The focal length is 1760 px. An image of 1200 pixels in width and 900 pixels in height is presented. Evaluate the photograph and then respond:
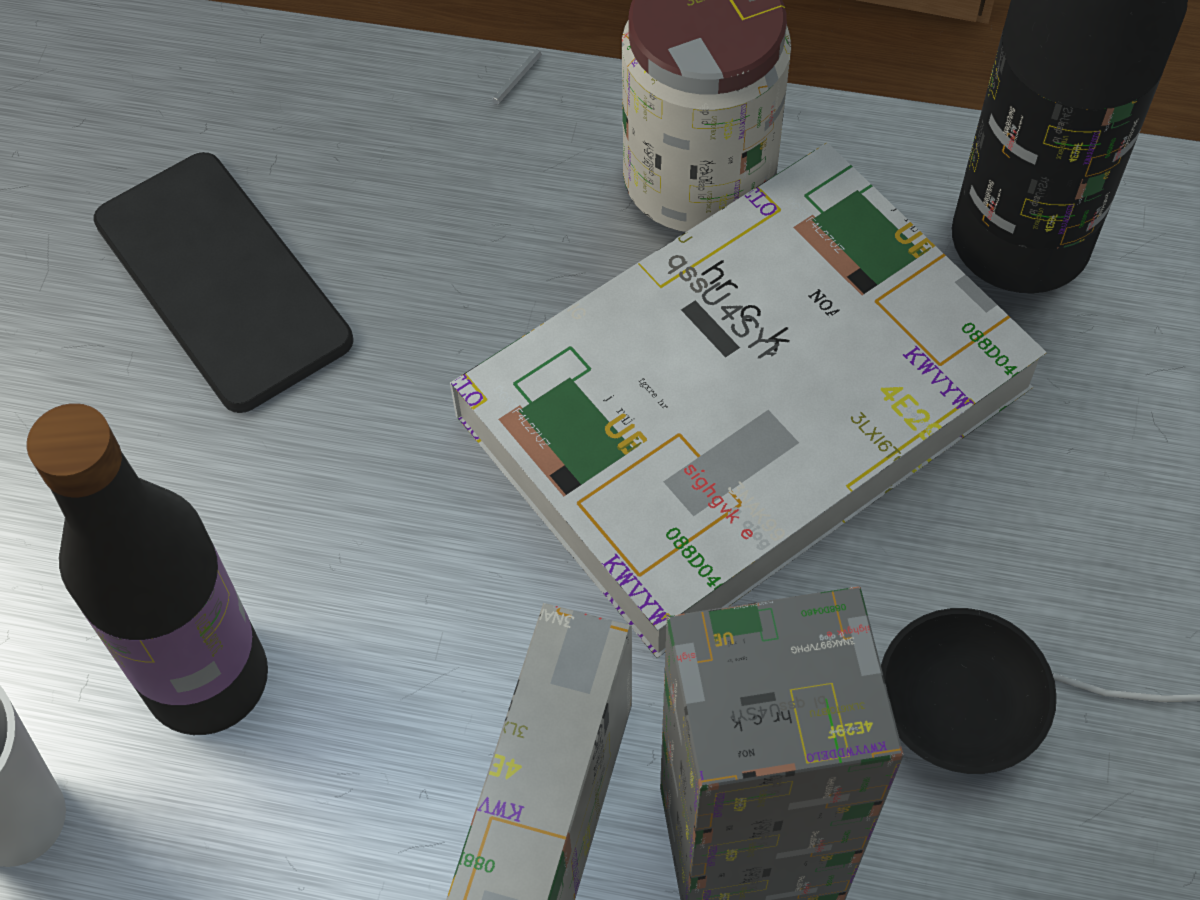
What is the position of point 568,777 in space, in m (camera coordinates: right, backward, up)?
(-0.013, -0.711, -0.132)

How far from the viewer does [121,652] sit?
74.1cm

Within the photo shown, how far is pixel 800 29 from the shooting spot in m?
1.973

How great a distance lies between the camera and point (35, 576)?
34.07 inches

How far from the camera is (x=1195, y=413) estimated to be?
2.946 ft

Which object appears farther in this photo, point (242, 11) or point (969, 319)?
point (242, 11)

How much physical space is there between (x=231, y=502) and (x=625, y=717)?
231mm

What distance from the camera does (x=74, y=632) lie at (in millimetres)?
851

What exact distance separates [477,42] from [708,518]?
353 millimetres

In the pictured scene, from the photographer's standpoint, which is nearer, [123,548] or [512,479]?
[123,548]

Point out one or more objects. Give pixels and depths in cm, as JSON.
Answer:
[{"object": "bottle", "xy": [148, 578], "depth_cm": 69.3}]

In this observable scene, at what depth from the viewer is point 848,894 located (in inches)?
30.82

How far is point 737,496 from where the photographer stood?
0.841 m

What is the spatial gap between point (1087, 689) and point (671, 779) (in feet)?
0.730

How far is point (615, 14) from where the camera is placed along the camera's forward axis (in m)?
1.989

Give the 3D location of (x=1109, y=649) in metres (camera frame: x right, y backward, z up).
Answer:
(0.242, -0.837, -0.095)

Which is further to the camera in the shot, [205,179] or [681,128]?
[205,179]

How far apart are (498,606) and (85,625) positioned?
0.200 m
